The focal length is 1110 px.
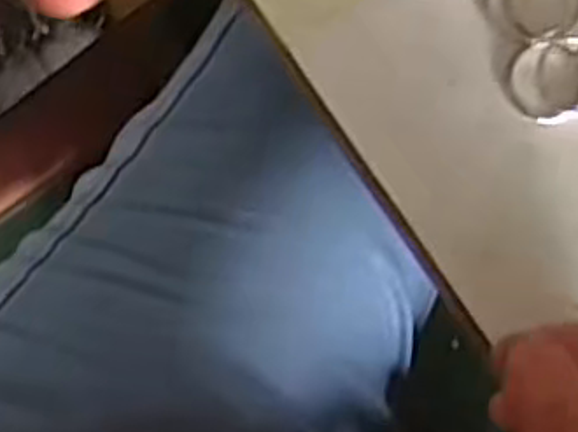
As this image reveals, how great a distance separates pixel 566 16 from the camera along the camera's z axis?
34.7 cm

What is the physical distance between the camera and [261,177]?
15.27 inches

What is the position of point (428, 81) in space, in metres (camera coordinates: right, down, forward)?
(0.041, -0.040, 0.339)

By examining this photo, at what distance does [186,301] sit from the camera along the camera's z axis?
37.9 cm

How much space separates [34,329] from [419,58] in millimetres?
167

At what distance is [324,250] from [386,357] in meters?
0.066

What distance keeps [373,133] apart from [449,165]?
0.025 m

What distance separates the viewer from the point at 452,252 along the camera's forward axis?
0.335 metres

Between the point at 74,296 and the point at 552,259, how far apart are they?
16.5 centimetres

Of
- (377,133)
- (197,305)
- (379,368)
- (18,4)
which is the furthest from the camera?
(18,4)

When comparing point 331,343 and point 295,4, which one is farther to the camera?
point 331,343

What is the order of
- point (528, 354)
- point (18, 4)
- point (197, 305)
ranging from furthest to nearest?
point (18, 4)
point (197, 305)
point (528, 354)

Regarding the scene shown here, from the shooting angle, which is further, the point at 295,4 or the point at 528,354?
the point at 295,4

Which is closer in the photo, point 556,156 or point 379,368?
point 556,156

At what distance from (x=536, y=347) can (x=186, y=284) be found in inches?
5.28

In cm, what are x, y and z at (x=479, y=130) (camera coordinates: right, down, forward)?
(5.7, -2.6, 34.1)

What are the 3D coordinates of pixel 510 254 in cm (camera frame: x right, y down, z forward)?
(6.6, 1.2, 34.0)

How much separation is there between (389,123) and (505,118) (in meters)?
0.036

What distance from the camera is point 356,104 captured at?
335 millimetres

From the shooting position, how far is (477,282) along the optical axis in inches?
13.22

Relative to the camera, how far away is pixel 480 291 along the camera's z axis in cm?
33.6

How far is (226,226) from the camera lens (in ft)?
1.273

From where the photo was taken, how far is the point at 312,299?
39.9cm
